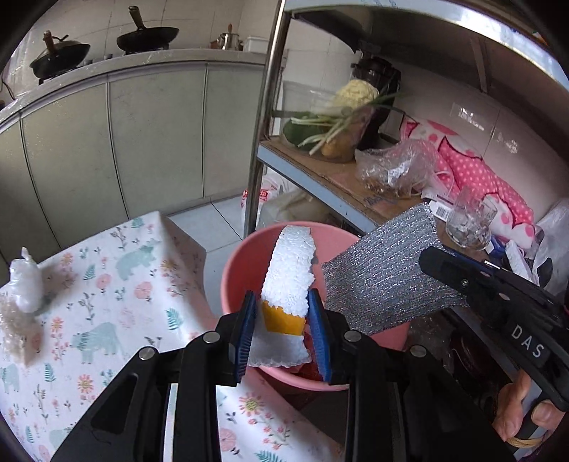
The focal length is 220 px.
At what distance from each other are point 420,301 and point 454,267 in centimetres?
4.2

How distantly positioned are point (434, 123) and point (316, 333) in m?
0.643

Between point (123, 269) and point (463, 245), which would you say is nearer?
point (123, 269)

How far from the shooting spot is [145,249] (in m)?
0.232

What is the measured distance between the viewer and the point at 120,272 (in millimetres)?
205

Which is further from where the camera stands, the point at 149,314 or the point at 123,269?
the point at 123,269

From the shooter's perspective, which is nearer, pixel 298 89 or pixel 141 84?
pixel 298 89

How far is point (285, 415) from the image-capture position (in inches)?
5.37

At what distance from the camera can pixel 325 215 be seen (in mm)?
601

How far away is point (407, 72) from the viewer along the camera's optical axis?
0.438 metres

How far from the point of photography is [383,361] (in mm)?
64

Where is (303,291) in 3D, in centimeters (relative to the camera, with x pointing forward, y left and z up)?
(12.0, -1.1, -2.8)

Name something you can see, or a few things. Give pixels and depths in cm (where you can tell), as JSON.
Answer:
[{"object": "metal shelf", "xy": [320, 178], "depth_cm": 39.3}, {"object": "white foam strip", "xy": [292, 270], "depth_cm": 12.8}, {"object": "white plastic wad", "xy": [25, 284]}, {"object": "clear crumpled wrap", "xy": [14, 327]}]

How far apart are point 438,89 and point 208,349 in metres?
0.748

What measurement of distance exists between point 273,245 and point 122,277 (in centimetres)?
20.1

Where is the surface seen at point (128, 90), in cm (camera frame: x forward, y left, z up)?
(49.1, 55.0, 53.9)

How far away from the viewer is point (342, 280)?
8.04 inches

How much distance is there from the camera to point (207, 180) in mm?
998
